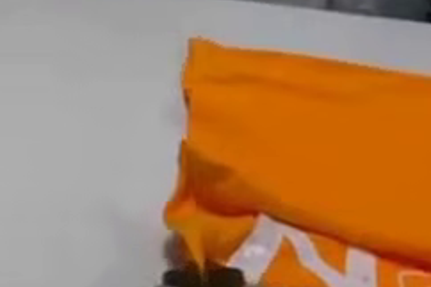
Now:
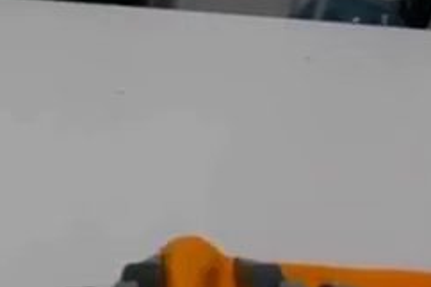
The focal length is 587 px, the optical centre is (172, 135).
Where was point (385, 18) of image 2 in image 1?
hidden
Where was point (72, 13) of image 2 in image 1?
out of view
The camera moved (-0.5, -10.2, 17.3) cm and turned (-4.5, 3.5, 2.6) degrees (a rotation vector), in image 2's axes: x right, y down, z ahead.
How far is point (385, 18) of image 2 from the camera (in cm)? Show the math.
Match in image 1: hidden, so can't triangulate
Estimated depth ≈ 168.4 cm
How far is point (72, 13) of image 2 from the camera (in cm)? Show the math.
Match in image 1: out of view, so can't triangulate
Estimated depth ≈ 41.3 cm
